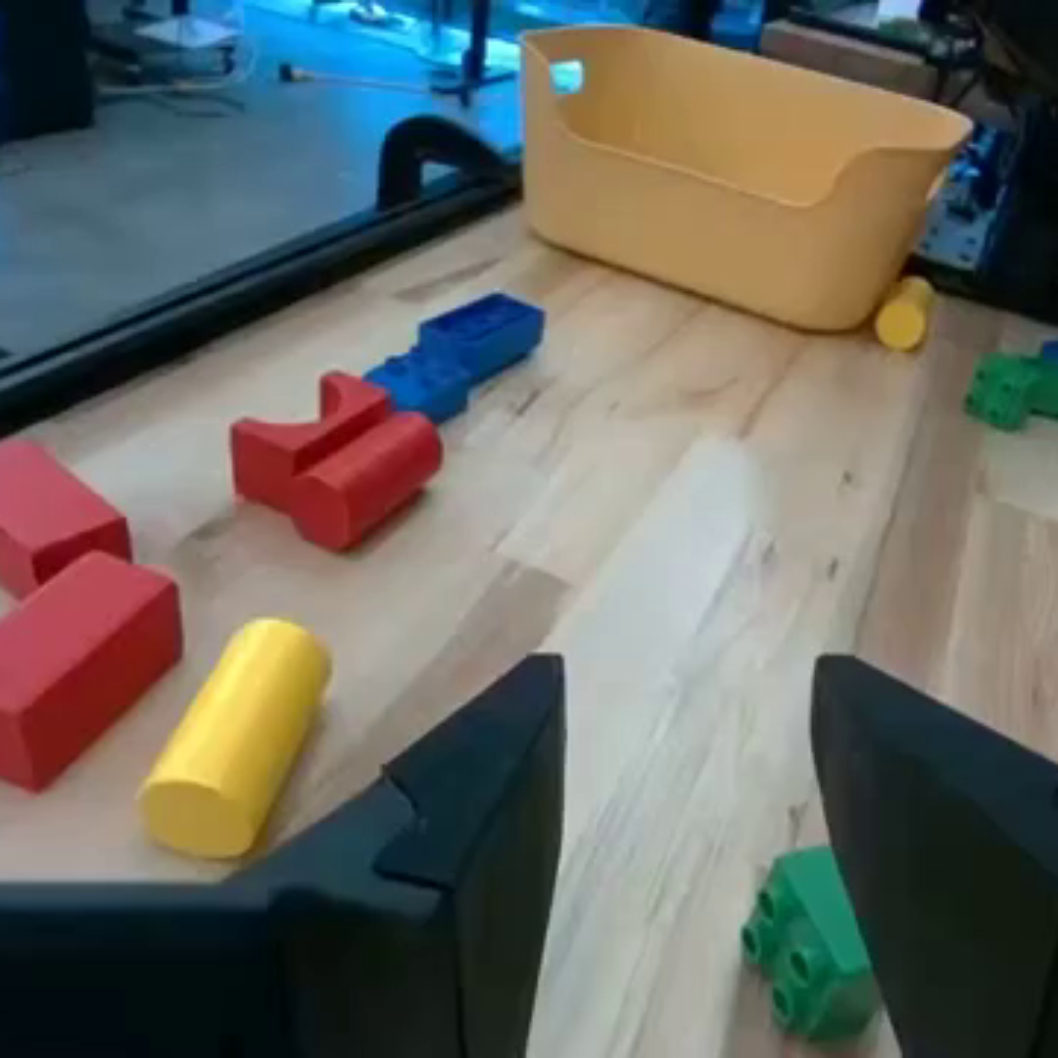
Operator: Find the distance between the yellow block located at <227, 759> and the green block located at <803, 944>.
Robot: 14.6 centimetres
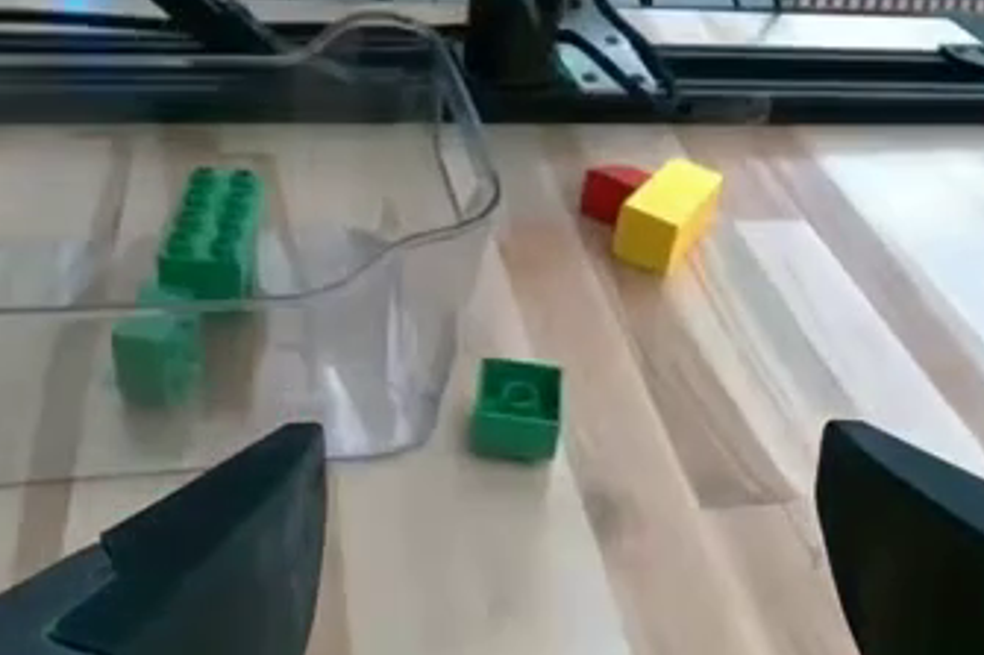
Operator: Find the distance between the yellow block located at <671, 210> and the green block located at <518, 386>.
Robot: 14.9 centimetres
